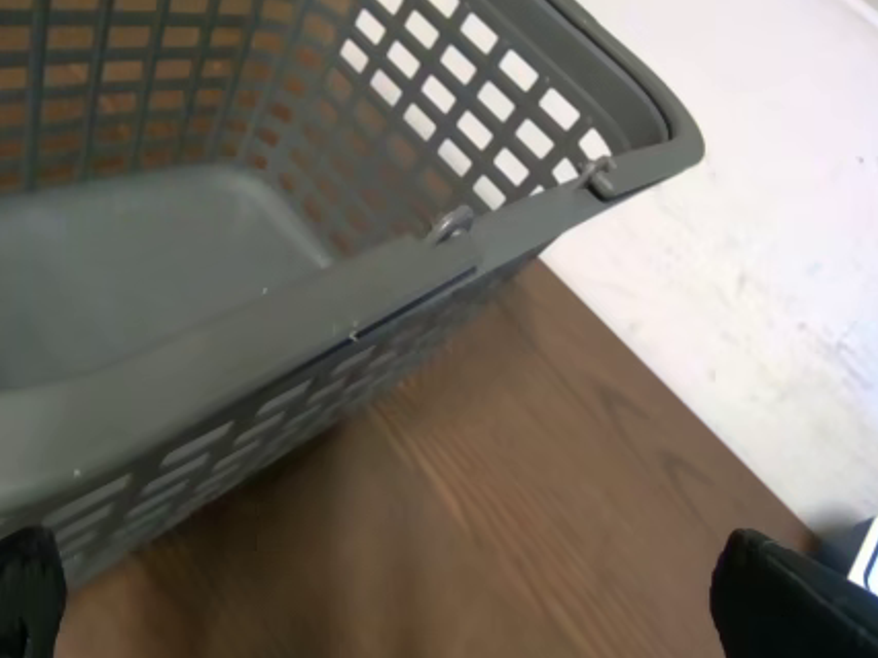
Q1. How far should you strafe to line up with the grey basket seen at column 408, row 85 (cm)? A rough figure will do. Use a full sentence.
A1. In the left-right direction, the grey basket seen at column 408, row 85 is displaced from the claw by 1 cm right.

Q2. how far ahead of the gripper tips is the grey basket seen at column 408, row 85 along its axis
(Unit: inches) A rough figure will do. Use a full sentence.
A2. Along the tool axis, the grey basket seen at column 408, row 85 sits beyond the tool tip by 15 in.

